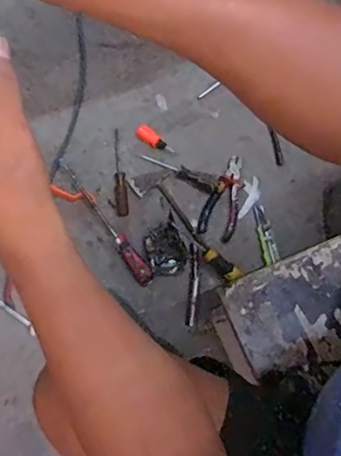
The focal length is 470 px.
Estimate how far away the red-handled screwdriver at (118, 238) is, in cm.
91.8
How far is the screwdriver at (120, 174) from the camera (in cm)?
97.0
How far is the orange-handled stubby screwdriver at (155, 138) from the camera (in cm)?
98.6
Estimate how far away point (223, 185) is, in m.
0.93
